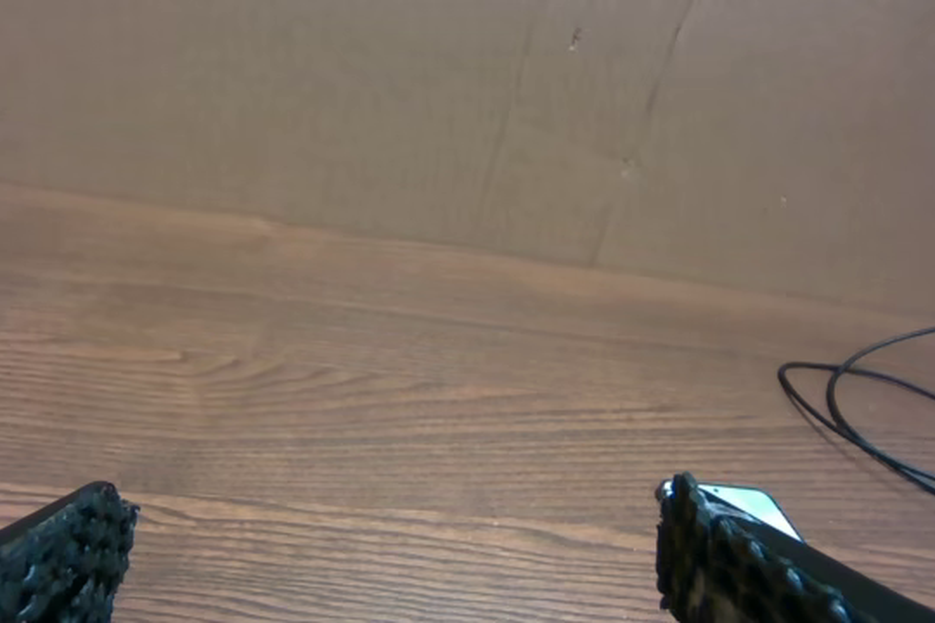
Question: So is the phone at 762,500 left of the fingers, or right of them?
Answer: That's right.

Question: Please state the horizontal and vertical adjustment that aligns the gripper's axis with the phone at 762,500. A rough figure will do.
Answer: It's 23 cm to the right and 19 cm down in the gripper's frame.

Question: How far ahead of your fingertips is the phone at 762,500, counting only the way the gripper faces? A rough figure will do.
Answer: 19 cm more.

